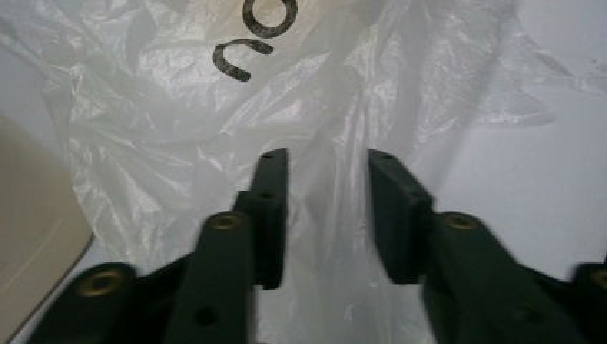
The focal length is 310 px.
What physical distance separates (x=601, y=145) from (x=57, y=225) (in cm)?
24.8

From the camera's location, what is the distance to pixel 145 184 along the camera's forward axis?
0.515 ft

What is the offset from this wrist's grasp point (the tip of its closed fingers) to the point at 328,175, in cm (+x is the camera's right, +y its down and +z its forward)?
(0.1, 0.0, 2.7)

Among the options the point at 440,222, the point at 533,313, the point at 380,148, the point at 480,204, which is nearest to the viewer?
the point at 533,313

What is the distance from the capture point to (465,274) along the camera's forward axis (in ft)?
0.190

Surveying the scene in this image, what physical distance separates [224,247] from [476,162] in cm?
10.7

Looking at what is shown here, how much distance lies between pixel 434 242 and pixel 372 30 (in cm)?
14.2

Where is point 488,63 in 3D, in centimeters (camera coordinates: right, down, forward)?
(9.4, -5.5, 15.7)

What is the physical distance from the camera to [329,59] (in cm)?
17.1

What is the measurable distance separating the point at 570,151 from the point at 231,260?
0.493 feet

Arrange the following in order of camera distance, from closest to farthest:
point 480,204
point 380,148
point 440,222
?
point 440,222, point 480,204, point 380,148

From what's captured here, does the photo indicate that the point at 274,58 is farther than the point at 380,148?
Yes

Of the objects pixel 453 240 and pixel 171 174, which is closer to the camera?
pixel 453 240

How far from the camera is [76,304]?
0.180 ft

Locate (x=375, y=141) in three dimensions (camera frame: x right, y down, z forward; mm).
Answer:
(34, -15, 146)

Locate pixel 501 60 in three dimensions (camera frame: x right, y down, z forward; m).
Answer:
(0.100, -0.056, 0.155)

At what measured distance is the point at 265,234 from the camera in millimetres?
79

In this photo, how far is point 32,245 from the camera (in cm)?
13.4

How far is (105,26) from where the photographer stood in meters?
0.189

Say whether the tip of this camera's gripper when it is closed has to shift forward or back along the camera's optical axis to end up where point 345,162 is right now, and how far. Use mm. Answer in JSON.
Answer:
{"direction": "forward", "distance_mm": 29}

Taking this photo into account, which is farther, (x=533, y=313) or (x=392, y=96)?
(x=392, y=96)

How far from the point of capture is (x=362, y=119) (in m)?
0.155

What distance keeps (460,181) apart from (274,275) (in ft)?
0.281

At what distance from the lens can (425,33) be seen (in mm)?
172

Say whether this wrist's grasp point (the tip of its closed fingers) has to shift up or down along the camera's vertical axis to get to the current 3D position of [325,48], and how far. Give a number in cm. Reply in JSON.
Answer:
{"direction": "up", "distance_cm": 7.1}

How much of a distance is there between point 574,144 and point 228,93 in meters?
0.167

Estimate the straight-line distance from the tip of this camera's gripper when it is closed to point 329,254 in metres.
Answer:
0.032
